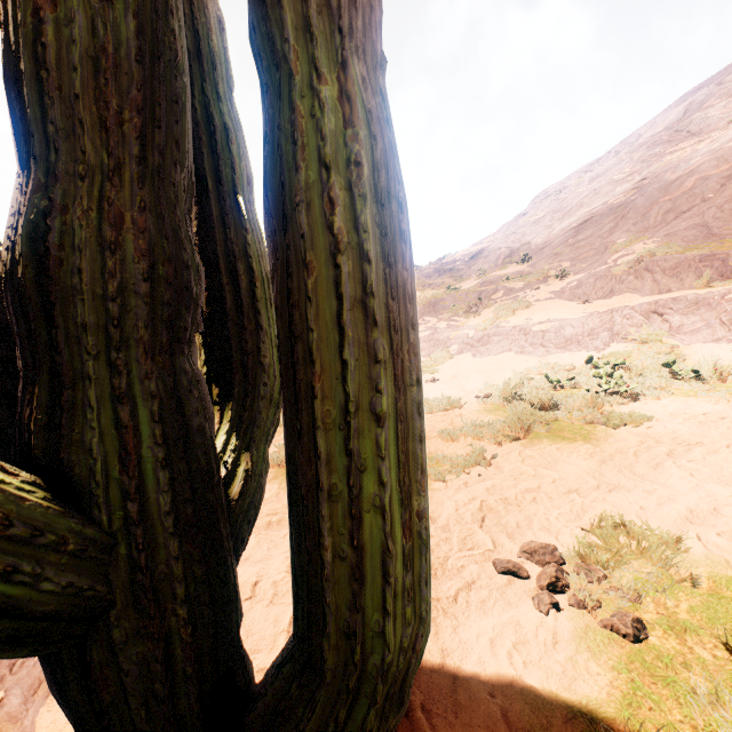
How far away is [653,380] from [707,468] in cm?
433

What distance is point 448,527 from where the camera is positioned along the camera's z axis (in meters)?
2.87

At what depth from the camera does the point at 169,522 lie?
0.97 m

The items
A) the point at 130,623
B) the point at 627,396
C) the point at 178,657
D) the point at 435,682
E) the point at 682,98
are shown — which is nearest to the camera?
the point at 130,623

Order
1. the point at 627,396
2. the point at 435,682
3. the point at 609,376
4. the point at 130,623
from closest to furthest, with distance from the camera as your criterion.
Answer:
the point at 130,623
the point at 435,682
the point at 627,396
the point at 609,376

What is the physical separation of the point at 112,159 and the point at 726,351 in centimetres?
1119

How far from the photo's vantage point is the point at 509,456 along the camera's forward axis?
417 cm

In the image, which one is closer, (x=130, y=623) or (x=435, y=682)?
(x=130, y=623)

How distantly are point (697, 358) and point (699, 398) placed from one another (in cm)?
334

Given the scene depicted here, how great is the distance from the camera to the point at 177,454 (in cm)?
100

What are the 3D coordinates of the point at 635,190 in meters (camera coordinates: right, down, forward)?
(15.33, -9.99, 20.83)

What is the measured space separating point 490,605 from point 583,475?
207 cm

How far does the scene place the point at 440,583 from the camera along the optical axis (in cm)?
222

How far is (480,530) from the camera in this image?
271 centimetres

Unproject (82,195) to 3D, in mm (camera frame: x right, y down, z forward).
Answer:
(-696, -420, 900)

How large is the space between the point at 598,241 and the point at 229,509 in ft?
70.4

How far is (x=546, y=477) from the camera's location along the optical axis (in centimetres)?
355

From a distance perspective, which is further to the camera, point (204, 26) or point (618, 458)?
point (618, 458)

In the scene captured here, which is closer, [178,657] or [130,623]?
[130,623]

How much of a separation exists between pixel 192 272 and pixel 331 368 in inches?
22.7

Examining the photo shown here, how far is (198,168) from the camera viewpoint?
1602mm

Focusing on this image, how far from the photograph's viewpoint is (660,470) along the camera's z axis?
3404 millimetres

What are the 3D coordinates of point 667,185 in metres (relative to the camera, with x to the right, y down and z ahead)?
(13.87, -8.29, 16.84)
